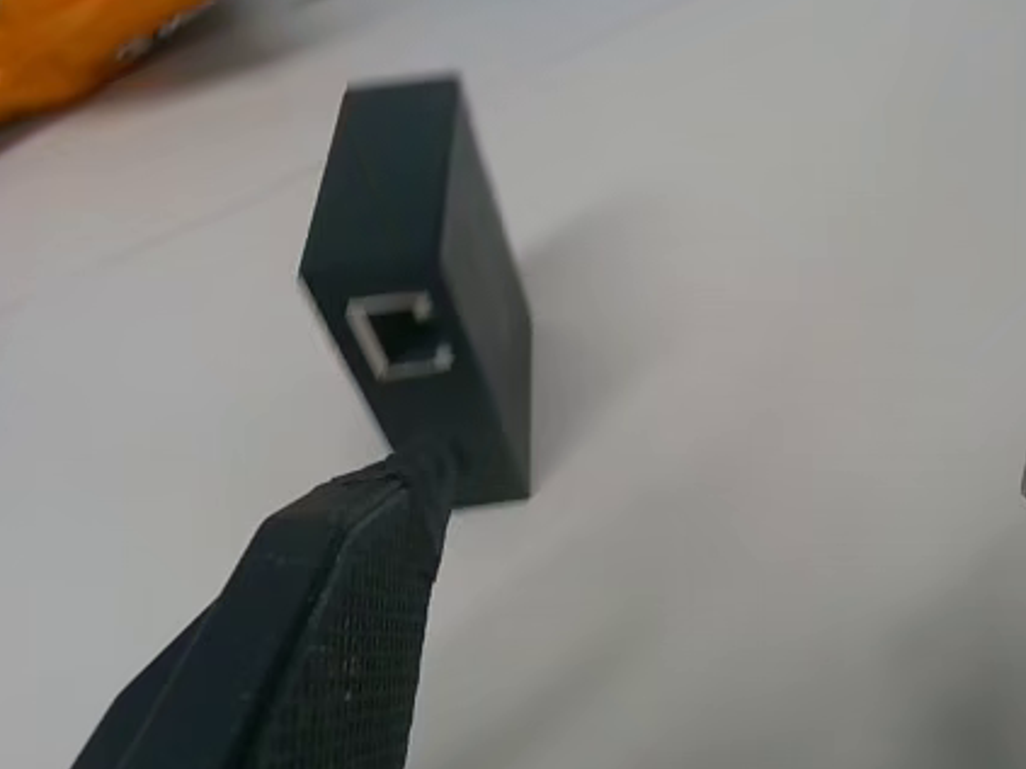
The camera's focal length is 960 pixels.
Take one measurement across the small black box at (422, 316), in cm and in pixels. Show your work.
True size: about 7.1 cm
Edge pixels: (352, 88), (480, 503)
Size in the image = sqrt((480 - 352)^2 + (503 - 88)^2) = 434 px
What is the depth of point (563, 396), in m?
0.175
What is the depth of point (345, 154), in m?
0.144
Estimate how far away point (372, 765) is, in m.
0.077
